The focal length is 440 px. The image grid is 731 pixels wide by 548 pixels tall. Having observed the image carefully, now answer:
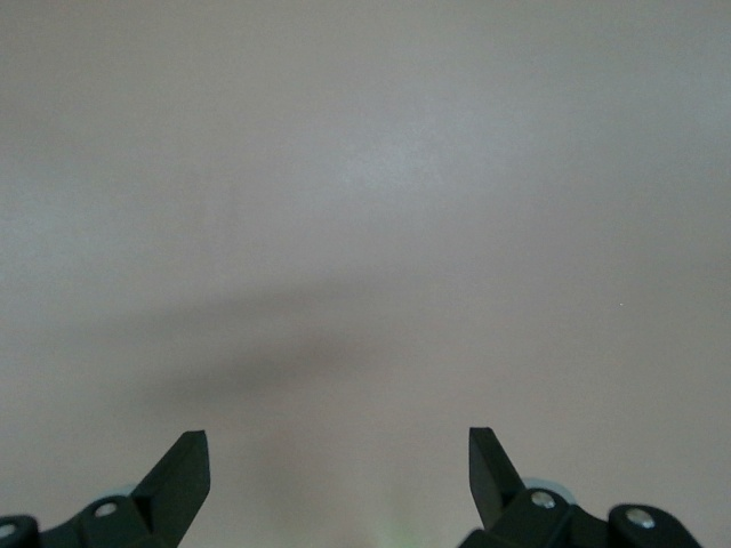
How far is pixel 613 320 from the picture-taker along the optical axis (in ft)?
2.132

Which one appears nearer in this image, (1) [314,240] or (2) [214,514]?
(1) [314,240]

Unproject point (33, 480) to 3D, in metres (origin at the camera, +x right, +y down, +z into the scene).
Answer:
(-0.495, 0.303, 0.649)

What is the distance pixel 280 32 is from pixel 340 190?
0.726ft

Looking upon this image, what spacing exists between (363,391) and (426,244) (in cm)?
23.2

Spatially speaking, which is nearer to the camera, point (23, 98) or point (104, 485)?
point (23, 98)

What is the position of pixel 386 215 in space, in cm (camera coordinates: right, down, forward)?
(2.5, -8.5, 61.9)

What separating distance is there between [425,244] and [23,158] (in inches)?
22.02

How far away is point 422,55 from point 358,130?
5.19 inches

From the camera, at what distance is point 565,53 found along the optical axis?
23.56 inches

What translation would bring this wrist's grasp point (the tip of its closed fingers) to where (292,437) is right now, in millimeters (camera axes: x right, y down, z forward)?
(-101, 181, 492)

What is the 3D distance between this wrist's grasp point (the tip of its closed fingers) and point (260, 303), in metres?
0.486

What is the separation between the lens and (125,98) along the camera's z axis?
1.923 ft

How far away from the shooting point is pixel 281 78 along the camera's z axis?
1.935ft

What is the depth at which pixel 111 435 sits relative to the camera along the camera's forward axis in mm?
644

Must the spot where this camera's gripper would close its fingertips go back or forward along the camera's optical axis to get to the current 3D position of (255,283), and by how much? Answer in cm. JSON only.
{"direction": "forward", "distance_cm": 46.0}

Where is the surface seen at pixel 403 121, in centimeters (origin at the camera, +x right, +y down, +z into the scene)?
(4.8, -21.1, 60.3)

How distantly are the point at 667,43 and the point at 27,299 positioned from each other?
3.138ft

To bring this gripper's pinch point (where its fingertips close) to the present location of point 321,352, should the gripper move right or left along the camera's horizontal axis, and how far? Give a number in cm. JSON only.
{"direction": "left", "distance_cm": 5.7}

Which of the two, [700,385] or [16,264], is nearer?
[16,264]

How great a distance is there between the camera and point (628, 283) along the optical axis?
0.644m

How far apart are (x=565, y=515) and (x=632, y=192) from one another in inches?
25.46

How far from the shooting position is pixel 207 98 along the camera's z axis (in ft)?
1.936

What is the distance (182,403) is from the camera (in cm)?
64.2

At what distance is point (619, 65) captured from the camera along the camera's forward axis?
603 millimetres
